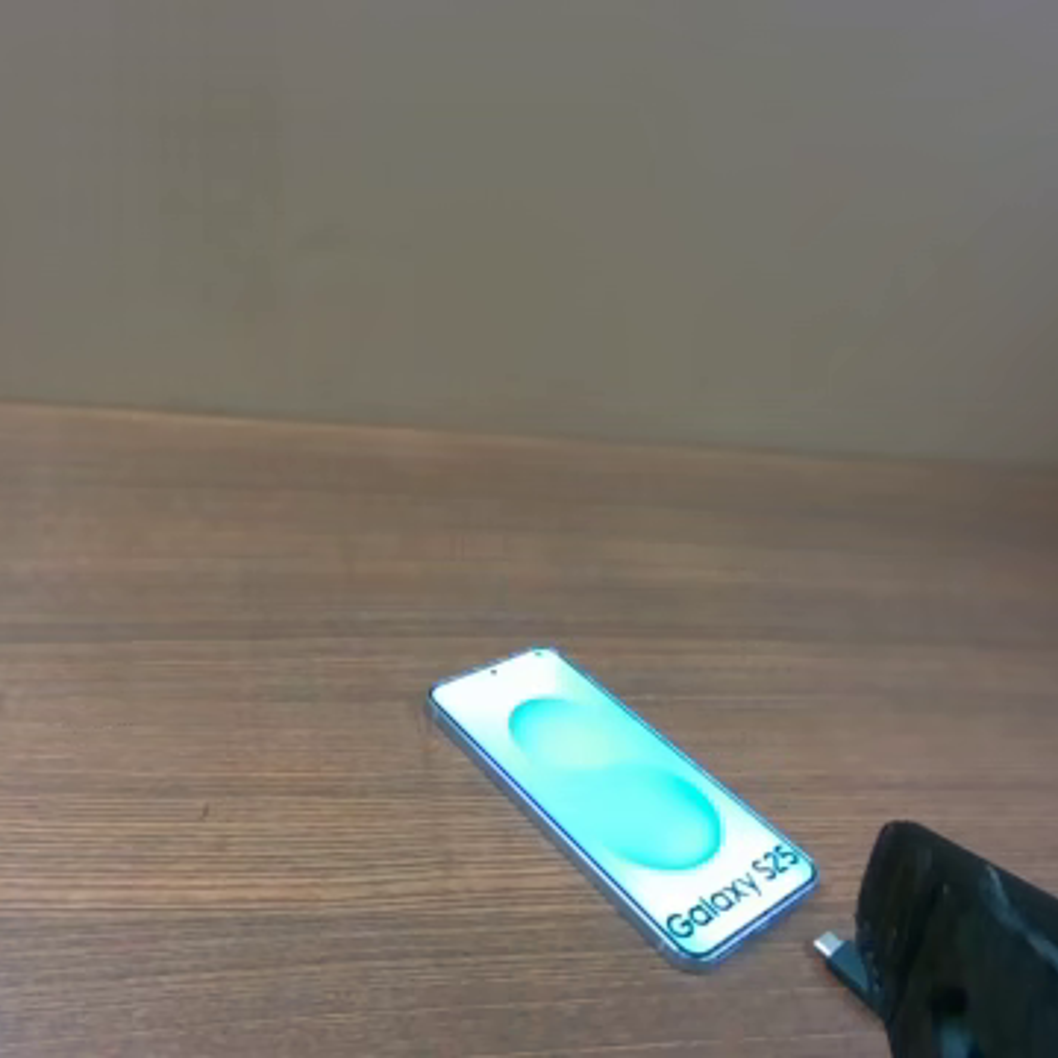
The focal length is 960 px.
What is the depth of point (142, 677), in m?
0.383
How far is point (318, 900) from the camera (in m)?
0.301
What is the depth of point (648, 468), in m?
0.624
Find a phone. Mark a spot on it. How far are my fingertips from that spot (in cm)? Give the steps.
Where the fingertips would meet: pixel (406, 868), depth ~ 9.5 cm
Phone: pixel (686, 856), depth ~ 32.7 cm
Forward = object depth - fingertip depth = 32.7 - 9.5 = 23.2 cm
Right of the fingertips ~ 9.4 cm
Down from the fingertips ~ 7.8 cm
Total distance = sqrt(forward**2 + right**2 + down**2) = sqrt(23.2**2 + 9.4**2 + 7.8**2) = 26.2 cm
